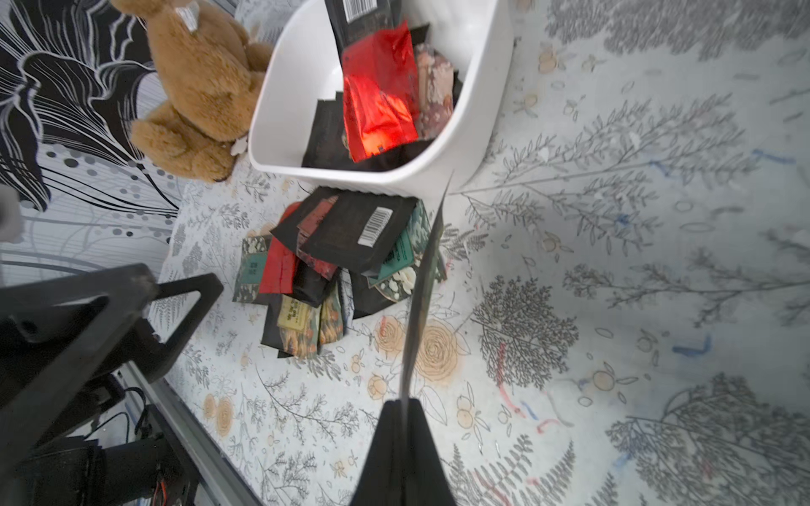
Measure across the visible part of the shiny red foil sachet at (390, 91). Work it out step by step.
Actual size ≈ 5.3 cm
Edges: (343, 94), (418, 90)
Size in pixels = √((418 − 343)² + (94 − 90)²) = 75 px
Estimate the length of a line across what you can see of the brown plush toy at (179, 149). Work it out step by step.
Actual size ≈ 7.7 cm
Edges: (166, 171), (194, 127)
Size in pixels = √((194 − 166)² + (171 − 127)²) = 52 px
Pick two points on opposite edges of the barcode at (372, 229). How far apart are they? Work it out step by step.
Actual size ≈ 3.6 cm
Edges: (363, 245), (385, 208)
Size in pixels = √((385 − 363)² + (245 − 208)²) = 43 px
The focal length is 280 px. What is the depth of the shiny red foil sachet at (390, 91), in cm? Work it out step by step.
Distance = focal length × actual size / size in pixels = 280 × 5.3 / 75 = 19.8 cm
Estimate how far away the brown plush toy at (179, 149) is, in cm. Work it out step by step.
Distance = focal length × actual size / size in pixels = 280 × 7.7 / 52 = 41.5 cm
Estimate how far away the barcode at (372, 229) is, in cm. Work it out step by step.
Distance = focal length × actual size / size in pixels = 280 × 3.6 / 43 = 23.4 cm
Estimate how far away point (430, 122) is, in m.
0.203
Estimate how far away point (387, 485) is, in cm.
6.1
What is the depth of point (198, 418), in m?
0.366
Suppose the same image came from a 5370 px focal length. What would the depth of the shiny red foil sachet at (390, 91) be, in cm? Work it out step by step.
Distance = focal length × actual size / size in pixels = 5370 × 5.3 / 75 = 379.5 cm
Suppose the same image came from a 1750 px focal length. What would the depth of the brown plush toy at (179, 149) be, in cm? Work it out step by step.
Distance = focal length × actual size / size in pixels = 1750 × 7.7 / 52 = 259.1 cm
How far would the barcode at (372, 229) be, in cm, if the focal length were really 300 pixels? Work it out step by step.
Distance = focal length × actual size / size in pixels = 300 × 3.6 / 43 = 25.1 cm
